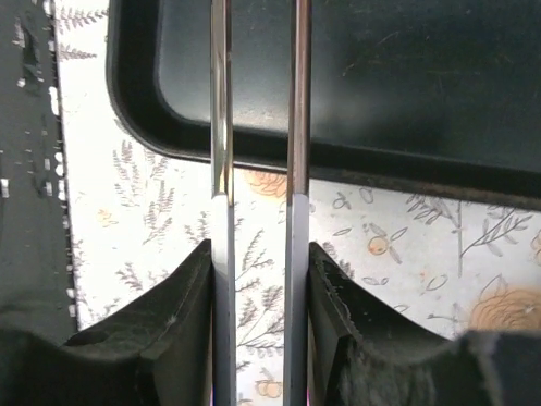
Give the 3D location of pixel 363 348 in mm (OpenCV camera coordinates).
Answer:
(13, 20, 65)

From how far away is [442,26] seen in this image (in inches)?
8.26

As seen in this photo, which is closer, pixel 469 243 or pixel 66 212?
pixel 469 243

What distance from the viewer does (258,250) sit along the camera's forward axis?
0.807ft

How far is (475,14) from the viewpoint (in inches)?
8.13

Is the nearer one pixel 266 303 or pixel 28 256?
pixel 266 303

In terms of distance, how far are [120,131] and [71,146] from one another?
3.1cm

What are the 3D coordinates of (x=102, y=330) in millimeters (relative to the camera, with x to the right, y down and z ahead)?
(-28, 21, 78)

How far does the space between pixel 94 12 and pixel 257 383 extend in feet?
0.708

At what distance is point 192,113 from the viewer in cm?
23.7

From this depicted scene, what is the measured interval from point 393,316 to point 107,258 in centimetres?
21.0

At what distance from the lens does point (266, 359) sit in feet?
0.842

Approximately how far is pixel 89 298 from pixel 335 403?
0.230 meters

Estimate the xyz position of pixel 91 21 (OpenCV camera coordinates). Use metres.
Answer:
(-0.092, -0.094, 0.239)

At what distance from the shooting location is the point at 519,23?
0.204 meters

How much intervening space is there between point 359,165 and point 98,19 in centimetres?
15.3

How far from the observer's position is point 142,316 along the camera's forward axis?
8.5cm

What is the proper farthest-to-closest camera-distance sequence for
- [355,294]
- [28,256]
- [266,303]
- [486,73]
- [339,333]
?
[28,256], [266,303], [486,73], [355,294], [339,333]

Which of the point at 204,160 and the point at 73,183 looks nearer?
the point at 204,160

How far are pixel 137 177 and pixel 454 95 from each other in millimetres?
163

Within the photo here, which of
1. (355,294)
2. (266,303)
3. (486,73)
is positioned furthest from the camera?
(266,303)

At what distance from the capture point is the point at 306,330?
0.377 feet

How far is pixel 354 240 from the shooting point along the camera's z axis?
23.6 centimetres
